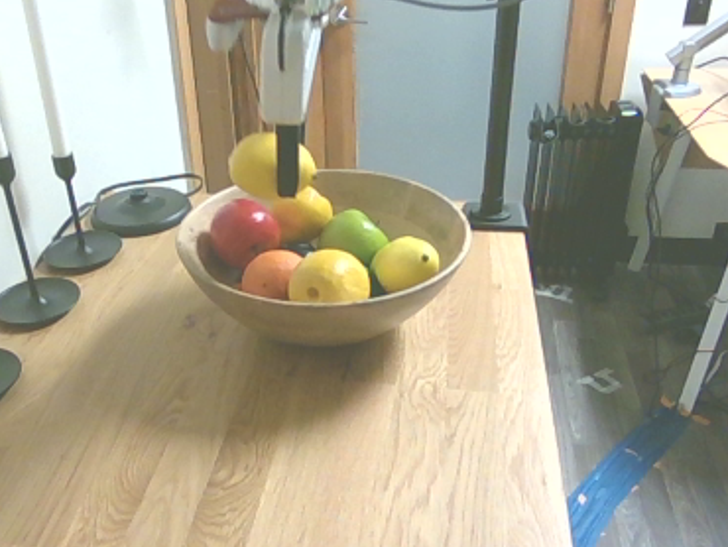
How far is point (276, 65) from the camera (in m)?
0.619
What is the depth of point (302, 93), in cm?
62.8
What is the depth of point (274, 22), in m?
0.632
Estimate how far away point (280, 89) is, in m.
0.627
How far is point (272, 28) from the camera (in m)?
0.621
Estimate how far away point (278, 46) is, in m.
0.604
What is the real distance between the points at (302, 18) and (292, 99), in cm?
6.9
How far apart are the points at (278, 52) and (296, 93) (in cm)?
3.7
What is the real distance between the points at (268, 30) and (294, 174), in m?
0.158
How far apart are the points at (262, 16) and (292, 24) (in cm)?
6.0
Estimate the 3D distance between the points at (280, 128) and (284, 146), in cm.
2.0
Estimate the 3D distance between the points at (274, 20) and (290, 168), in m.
0.147
